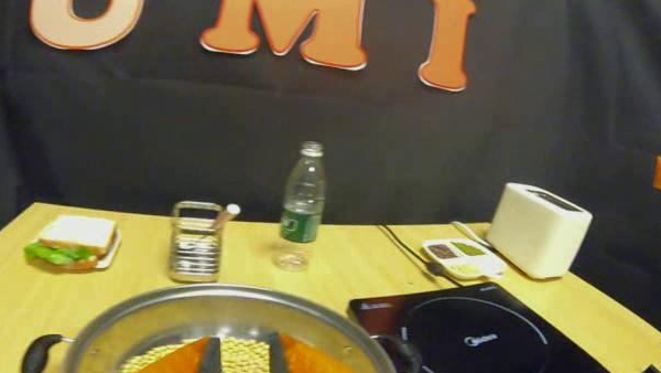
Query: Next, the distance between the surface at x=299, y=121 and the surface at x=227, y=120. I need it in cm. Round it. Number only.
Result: 16
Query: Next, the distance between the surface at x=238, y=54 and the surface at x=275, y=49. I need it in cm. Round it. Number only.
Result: 8
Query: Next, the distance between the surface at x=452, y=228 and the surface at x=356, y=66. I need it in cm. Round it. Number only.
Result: 51
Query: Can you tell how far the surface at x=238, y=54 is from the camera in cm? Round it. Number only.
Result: 68
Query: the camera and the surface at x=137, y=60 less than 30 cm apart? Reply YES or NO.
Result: NO
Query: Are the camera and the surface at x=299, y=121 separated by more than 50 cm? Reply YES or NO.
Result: YES
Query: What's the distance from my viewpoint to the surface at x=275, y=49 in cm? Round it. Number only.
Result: 70
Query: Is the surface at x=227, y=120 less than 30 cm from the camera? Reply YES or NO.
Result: NO
